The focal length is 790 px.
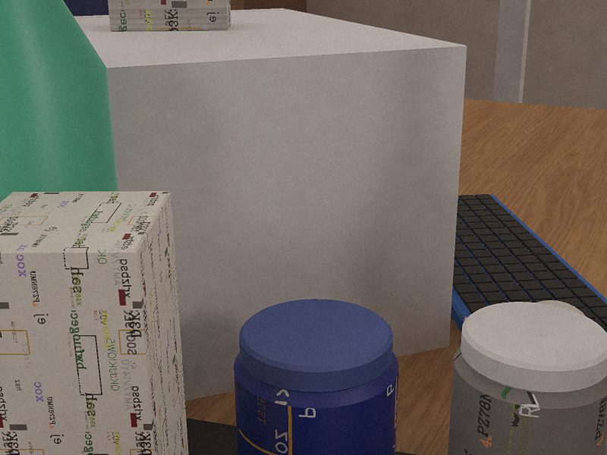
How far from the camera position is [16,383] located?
29.2cm

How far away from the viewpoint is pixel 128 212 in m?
0.31

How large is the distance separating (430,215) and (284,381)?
218 millimetres

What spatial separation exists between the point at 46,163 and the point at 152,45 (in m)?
0.22

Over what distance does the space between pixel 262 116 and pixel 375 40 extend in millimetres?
126

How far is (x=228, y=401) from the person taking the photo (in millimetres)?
537

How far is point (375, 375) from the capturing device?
39.9cm

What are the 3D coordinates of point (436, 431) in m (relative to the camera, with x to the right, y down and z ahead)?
(0.084, 0.129, 0.503)

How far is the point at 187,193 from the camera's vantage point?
1.616ft

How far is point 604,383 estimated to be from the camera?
1.259 ft

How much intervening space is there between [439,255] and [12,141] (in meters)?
0.33

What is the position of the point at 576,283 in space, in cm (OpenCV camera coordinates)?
(23.2, 4.8, 67.5)

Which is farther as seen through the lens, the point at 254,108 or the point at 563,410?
the point at 254,108

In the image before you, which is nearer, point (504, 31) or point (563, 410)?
point (563, 410)

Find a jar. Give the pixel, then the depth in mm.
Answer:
(529, 383), 370 mm

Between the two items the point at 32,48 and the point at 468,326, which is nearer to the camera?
the point at 32,48

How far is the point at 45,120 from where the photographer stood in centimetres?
35.3

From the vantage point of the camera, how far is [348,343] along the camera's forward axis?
40.6 centimetres
